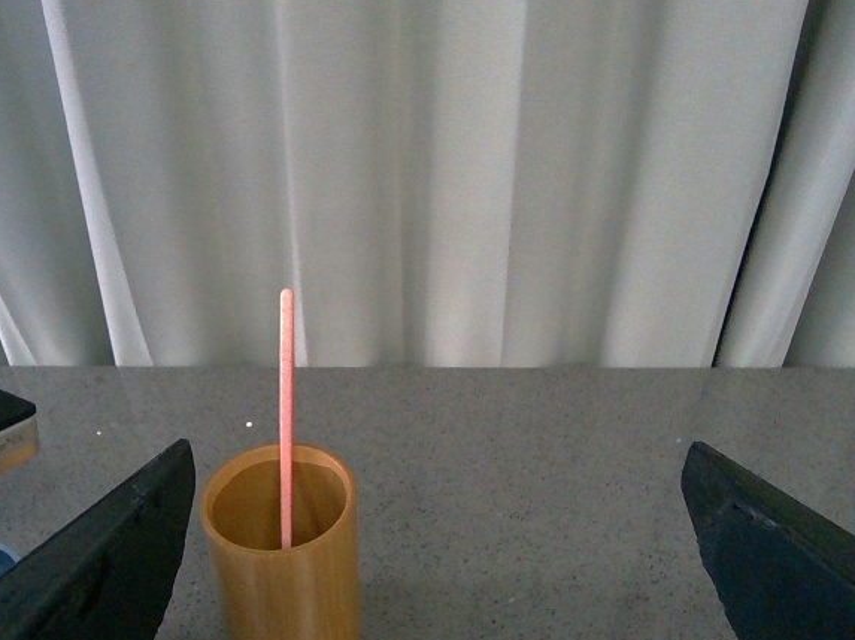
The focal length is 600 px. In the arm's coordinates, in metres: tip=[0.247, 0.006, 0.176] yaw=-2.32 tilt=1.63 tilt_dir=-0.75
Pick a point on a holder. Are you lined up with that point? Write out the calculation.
Holder: pixel (281, 561)
Spot straight below the gripper: below the image
Error right in the image ~ -0.059 m
Error up in the image ~ 0.117 m
Image right, in the arm's axes = (cos(yaw), sin(yaw)) = (cos(-2.32), sin(-2.32)) = (-0.681, -0.732)
Image up, in the arm's axes = (-sin(yaw), cos(yaw)) = (0.732, -0.681)
Move = error right * image right + error up * image up = -0.059 * (-0.681, -0.732) + 0.117 * (0.732, -0.681) = (0.126, -0.036) m
New position = tip + move = (0.247, 0.006) + (0.126, -0.036) = (0.373, -0.030) m
Length of the move = sqrt(0.126**2 + (-0.036)**2) = 0.131 m
Lined up (within 0.02 m)? 0.131 >= 0.02, so no
